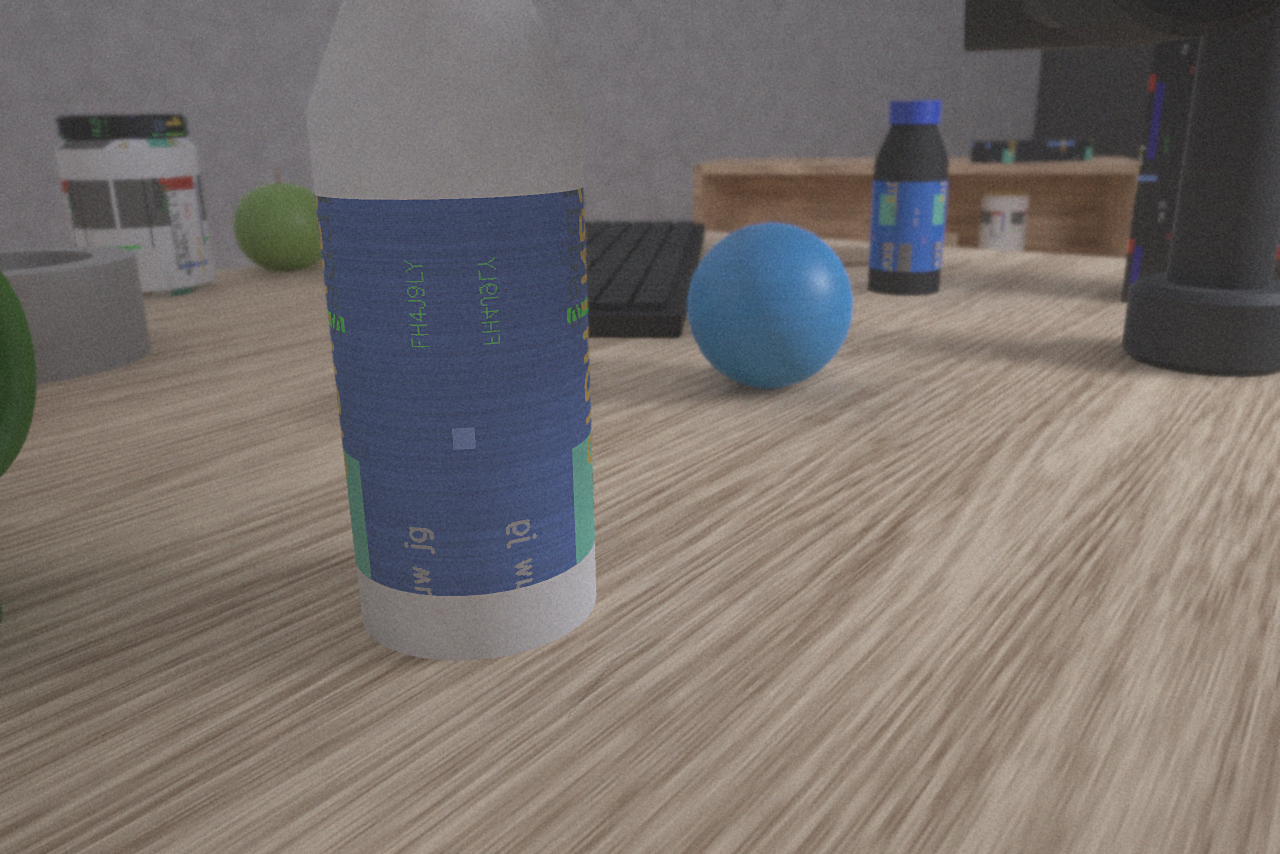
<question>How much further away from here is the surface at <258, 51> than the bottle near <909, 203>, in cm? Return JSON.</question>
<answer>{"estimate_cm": 216.1}</answer>
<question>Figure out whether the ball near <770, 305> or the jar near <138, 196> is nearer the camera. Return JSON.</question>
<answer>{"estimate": "ball"}</answer>
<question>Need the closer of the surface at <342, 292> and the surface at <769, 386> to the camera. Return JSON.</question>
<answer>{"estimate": "surface at <342, 292>"}</answer>
